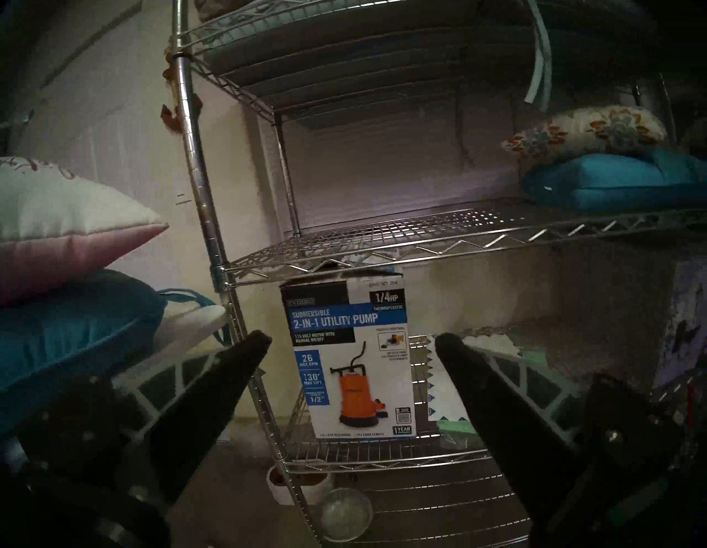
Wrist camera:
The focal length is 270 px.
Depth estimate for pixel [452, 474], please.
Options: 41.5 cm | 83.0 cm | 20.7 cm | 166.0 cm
83.0 cm
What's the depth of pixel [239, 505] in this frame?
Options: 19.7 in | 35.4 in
35.4 in
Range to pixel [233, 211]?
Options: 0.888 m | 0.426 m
0.888 m
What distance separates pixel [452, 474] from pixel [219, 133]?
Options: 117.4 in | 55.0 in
55.0 in
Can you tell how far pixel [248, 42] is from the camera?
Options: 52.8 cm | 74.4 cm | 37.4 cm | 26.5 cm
37.4 cm
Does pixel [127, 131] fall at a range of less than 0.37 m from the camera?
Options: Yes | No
No
